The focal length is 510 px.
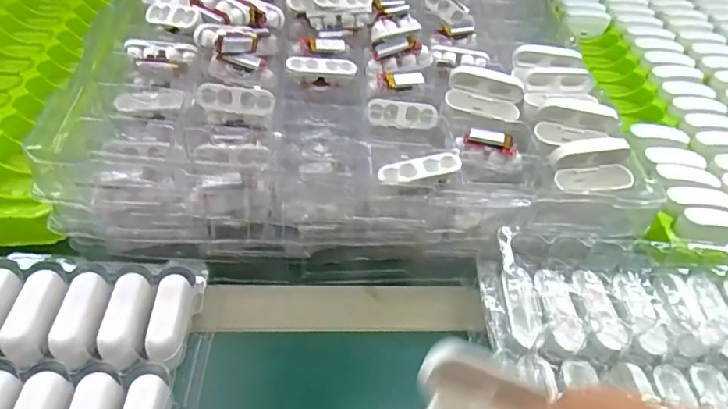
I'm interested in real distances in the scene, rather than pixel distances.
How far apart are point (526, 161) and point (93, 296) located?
34.9 centimetres

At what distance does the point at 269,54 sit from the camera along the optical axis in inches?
19.27

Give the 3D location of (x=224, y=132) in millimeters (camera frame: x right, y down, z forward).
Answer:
(-119, -62, 432)

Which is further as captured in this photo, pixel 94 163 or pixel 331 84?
pixel 331 84

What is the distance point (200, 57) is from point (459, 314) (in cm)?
30.9

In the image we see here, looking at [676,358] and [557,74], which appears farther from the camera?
[557,74]

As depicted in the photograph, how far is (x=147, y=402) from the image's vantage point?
0.999 feet

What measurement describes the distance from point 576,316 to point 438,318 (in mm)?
103

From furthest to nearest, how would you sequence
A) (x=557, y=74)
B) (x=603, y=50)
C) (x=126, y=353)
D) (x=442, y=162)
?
(x=603, y=50)
(x=557, y=74)
(x=442, y=162)
(x=126, y=353)

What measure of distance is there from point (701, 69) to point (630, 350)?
0.460 m

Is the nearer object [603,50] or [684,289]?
[684,289]

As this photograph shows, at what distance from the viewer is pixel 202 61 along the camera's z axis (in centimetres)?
44.1

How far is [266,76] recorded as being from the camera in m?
0.446

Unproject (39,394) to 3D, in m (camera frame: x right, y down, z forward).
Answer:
(-0.197, 0.115, 0.304)

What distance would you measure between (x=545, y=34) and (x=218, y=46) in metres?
0.354

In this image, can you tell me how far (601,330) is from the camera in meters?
0.361

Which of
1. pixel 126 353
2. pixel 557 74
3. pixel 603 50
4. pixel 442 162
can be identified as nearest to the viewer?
pixel 126 353

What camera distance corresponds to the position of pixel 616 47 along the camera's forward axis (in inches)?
26.68

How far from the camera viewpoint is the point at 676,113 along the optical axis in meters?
0.576

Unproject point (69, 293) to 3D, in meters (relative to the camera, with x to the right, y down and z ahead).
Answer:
(-0.205, 0.062, 0.350)

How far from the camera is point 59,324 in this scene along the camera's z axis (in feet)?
1.103

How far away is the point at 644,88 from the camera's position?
0.619 meters

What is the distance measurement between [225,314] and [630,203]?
31.5 centimetres
